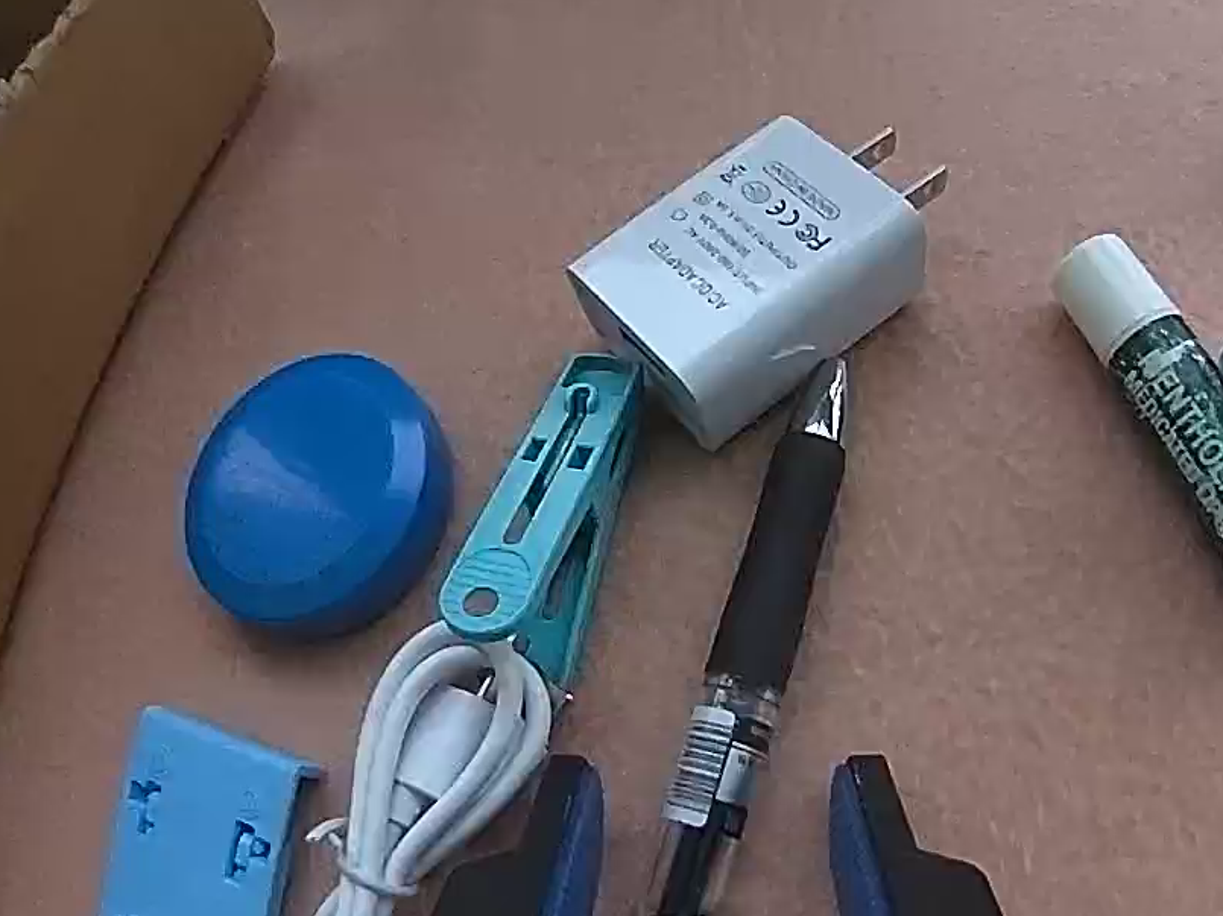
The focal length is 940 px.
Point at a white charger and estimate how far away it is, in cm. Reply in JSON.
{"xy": [757, 280], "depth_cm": 13.5}
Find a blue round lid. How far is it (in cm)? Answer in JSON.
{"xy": [315, 511], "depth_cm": 14.3}
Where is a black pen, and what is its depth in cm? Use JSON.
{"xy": [708, 763], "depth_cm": 12.3}
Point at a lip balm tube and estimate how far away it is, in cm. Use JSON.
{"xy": [1205, 433], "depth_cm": 12.5}
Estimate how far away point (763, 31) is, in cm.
18.9
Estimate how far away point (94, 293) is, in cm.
16.7
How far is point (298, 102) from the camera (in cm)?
20.4
